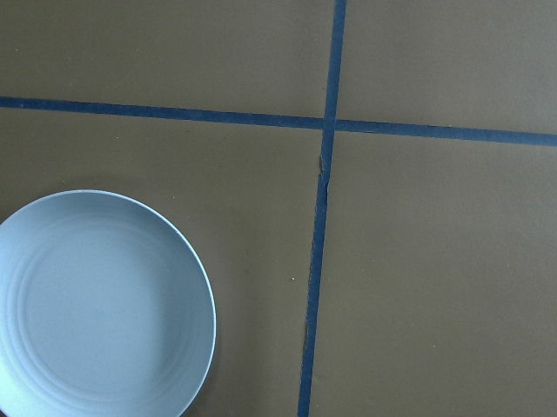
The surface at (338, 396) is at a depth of thirty-seven centimetres.
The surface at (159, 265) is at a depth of thirty-seven centimetres.
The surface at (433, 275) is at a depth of thirty-six centimetres.
